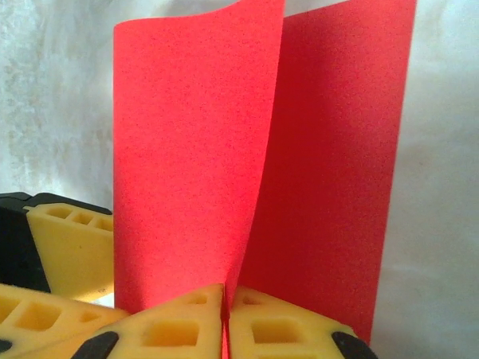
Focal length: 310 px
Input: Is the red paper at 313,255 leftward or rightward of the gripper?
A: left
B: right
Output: B
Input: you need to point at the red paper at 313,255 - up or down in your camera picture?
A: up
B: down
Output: A
